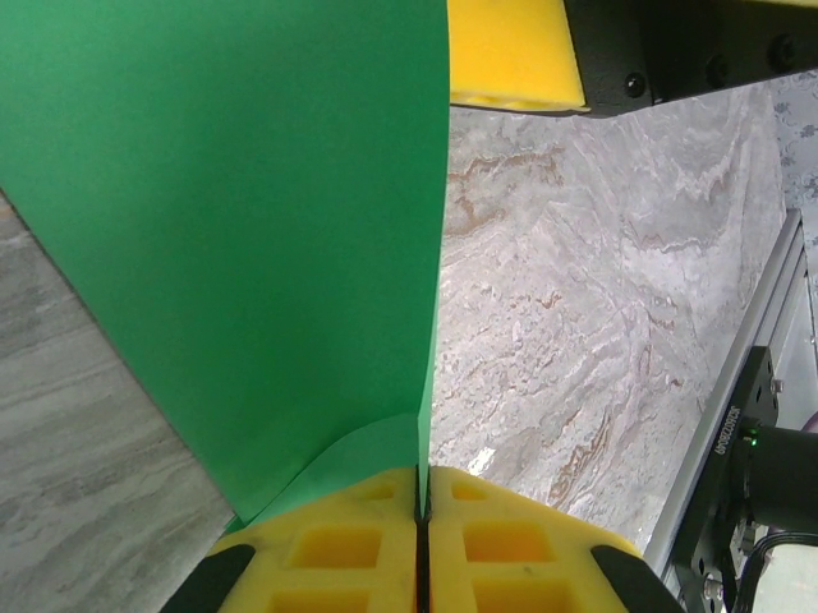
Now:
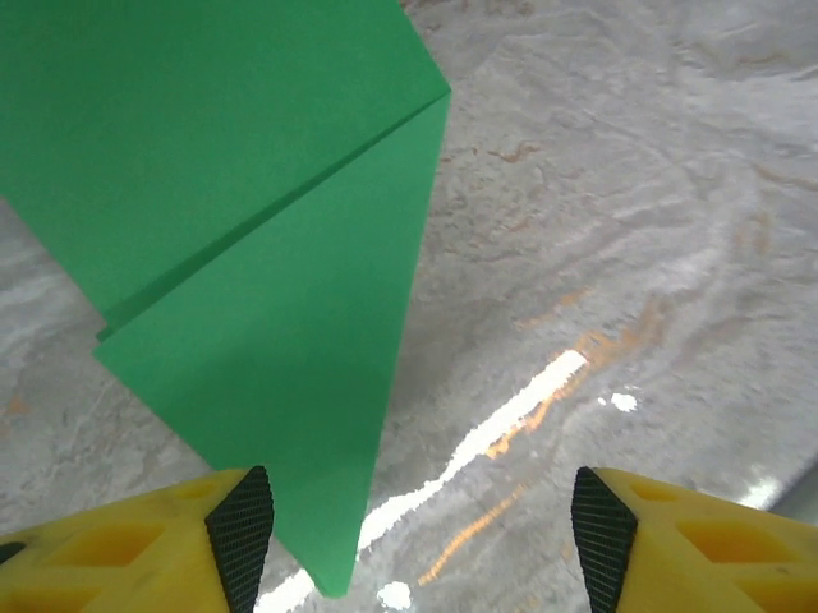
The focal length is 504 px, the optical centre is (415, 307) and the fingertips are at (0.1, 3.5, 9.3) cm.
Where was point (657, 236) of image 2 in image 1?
[609, 365]
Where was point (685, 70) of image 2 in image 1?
[625, 241]
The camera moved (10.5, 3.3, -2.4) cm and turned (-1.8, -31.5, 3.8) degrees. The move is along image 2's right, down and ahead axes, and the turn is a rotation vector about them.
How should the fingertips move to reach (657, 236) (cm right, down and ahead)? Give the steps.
In image 1: (609, 365)
Lens distortion: small
With the camera's turn undone = (609, 365) rotated by (1.8, 31.5, -3.8) degrees = (1077, 343)
Shift in x = 1077 - 657 = 420 px
Pixels from centre = 1077 - 415 = 662 px
Depth = (focal length * move right - pixels from centre * move ahead) / shift = (504 * 10.5 - 662 * (-2.4)) / 420 = (5292 - (-1588.8)) / 420 = 6880.8 / 420 = 16.4 cm
Right of the camera = (x - centre x) * depth / focal length = (657 - 415) * 16.4 / 504 = 7.9 cm
Down from the camera = (y - centre y) * depth / focal length = (236 - 307) * 16.4 / 504 = -2.3 cm
From the fingertips = (right, down, depth) - fingertips = (7.9, -2.3, 16.4) - (0.1, 3.5, 9.3) = (7.8, -5.8, 7.1) cm
Between the fingers? no
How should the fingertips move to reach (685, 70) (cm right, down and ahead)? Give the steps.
In image 1: (625, 241)
Lens distortion: small
With the camera's turn undone = (625, 241) rotated by (1.8, 31.5, -3.8) degrees = (1105, 147)
Shift in x = 1105 - 685 = 420 px
Pixels from centre = 1105 - 415 = 690 px
Depth = (focal length * move right - pixels from centre * move ahead) / shift = (504 * 10.5 - 690 * (-2.4)) / 420 = (5292 - (-1656)) / 420 = 6948 / 420 = 16.5 cm
Right of the camera: about 9.0 cm
Down from the camera: about -7.9 cm
From the fingertips = (right, down, depth) - fingertips = (9.0, -7.9, 16.5) - (0.1, 3.5, 9.3) = (8.9, -11.4, 7.2) cm
Between the fingers? no
